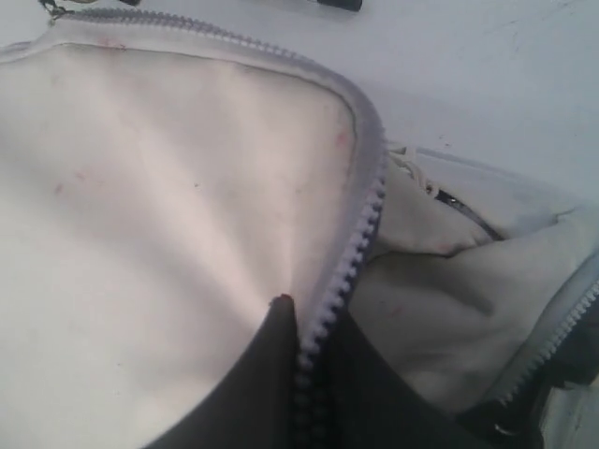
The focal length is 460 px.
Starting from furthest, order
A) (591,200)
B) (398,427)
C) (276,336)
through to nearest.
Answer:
1. (591,200)
2. (276,336)
3. (398,427)

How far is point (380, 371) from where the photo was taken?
0.081 meters

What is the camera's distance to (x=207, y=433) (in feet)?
0.206

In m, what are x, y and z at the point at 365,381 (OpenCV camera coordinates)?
(0.011, 0.030, 0.078)

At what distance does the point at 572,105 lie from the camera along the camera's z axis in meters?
0.282

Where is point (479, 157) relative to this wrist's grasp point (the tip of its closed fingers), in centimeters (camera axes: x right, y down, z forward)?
(11.0, -6.0, 16.4)

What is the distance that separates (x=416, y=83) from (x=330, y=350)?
0.826 feet

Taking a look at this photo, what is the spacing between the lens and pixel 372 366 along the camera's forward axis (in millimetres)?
83

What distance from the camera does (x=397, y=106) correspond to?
0.302 meters

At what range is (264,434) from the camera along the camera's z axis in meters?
0.062

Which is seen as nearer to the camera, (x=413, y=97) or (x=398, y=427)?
(x=398, y=427)

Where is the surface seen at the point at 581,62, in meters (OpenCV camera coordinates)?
(0.176, -0.088, 0.288)

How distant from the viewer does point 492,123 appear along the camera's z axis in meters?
0.287

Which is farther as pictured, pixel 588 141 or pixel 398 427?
pixel 588 141

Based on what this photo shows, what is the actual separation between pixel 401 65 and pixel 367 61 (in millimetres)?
23

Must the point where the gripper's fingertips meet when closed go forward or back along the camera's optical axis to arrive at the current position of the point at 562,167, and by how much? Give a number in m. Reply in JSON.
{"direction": "forward", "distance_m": 0.152}

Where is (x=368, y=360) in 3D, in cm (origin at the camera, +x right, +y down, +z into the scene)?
(1.3, 2.9, 8.5)

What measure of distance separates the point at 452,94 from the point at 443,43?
1.52 inches

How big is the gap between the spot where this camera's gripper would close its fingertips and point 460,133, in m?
0.210

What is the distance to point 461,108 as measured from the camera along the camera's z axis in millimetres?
293

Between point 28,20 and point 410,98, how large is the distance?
0.344 m

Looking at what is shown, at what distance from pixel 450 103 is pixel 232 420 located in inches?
10.64

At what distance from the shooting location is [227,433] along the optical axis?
2.47 inches

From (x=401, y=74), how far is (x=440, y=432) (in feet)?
0.911

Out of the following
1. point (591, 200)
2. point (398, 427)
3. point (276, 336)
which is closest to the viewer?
point (398, 427)
